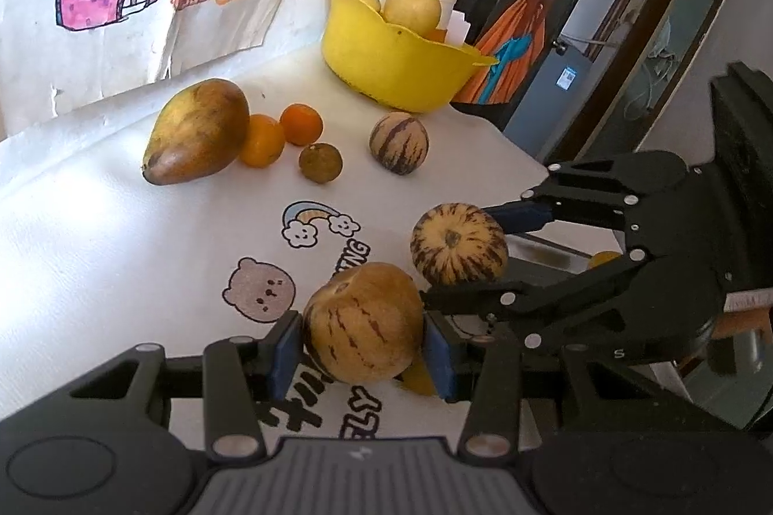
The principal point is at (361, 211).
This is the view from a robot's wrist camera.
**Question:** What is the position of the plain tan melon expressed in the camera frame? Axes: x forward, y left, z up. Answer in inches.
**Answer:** (5.3, 0.0, -1.4)

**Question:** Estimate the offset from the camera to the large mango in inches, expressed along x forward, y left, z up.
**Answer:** (8.1, 3.3, 1.7)

